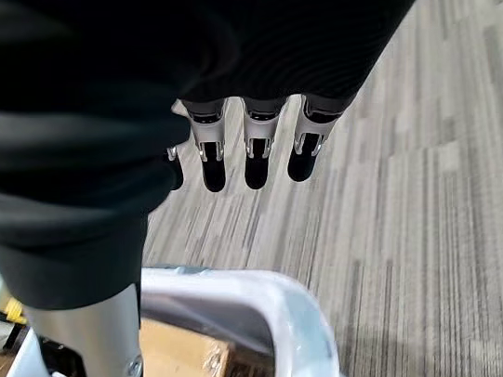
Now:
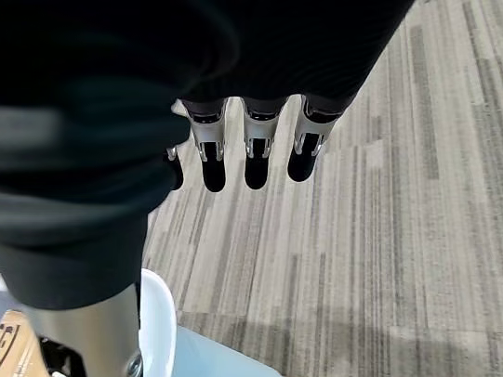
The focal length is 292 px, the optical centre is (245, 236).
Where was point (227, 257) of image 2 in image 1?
[282, 261]
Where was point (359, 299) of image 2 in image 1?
[433, 309]
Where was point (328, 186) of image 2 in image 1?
[394, 189]
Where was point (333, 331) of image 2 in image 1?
[403, 342]
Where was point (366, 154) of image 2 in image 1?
[438, 156]
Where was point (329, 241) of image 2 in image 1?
[396, 247]
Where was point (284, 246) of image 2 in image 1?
[345, 251]
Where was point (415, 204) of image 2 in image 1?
[498, 208]
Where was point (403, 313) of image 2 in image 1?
[488, 326]
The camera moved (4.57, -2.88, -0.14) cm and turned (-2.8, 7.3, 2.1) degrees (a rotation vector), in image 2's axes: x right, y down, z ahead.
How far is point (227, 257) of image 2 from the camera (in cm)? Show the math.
In image 1: (282, 261)
Lens distortion: small
With the camera's turn undone = (282, 261) rotated by (2.8, -7.3, -2.1) degrees = (245, 246)
Disparity in x = 245 - 227 = 18 px
Pixels from centre = 245 - 245 = 0 px
Depth = (focal length * move right - pixels from centre * move ahead) / disparity = (292 * 4.57 - 0 * (-0.14)) / 18 = (1334.44 - 0) / 18 = 1334.44 / 18 = 74.1 cm
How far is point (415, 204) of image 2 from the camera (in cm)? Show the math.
In image 1: (498, 208)
Lens distortion: small
With the camera's turn undone = (498, 208) rotated by (2.8, -7.3, -2.1) degrees = (439, 189)
Disparity in x = 439 - 415 = 24 px
Pixels from centre = 439 - 245 = 194 px
Depth = (focal length * move right - pixels from centre * move ahead) / disparity = (292 * 4.57 - 194 * (-0.14)) / 24 = (1334.44 - (-27.16)) / 24 = 1361.6 / 24 = 56.7 cm
